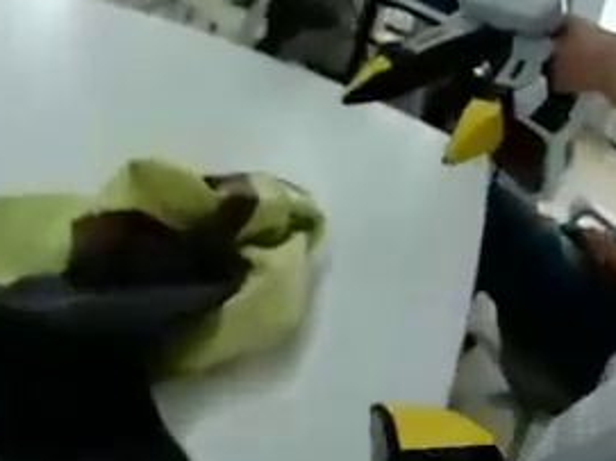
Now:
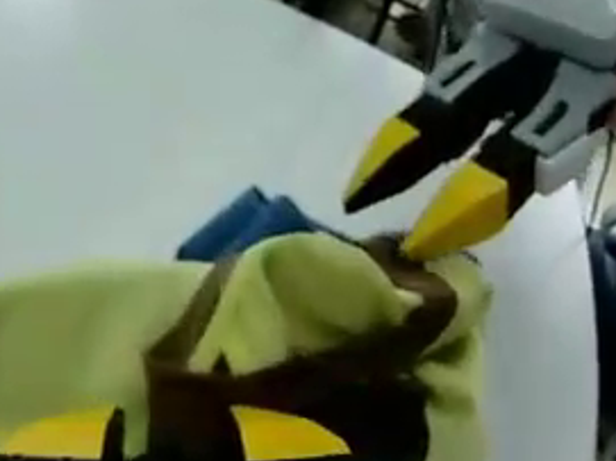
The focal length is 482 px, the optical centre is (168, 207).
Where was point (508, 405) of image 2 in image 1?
[362, 302]
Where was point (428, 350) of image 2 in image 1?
[243, 234]
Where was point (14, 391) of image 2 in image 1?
[5, 248]
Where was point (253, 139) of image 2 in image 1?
[179, 137]
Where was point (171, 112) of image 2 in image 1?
[123, 122]
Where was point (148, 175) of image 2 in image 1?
[101, 160]
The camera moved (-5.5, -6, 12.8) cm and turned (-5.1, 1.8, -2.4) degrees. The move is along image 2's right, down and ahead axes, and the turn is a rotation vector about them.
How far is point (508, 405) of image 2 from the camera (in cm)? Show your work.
In image 1: (362, 302)
Lens distortion: too large to triangulate
Depth by eye ≈ 18.7 cm
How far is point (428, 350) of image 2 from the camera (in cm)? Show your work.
In image 1: (243, 234)
Lens distortion: too large to triangulate
Depth by eye ≈ 14.4 cm
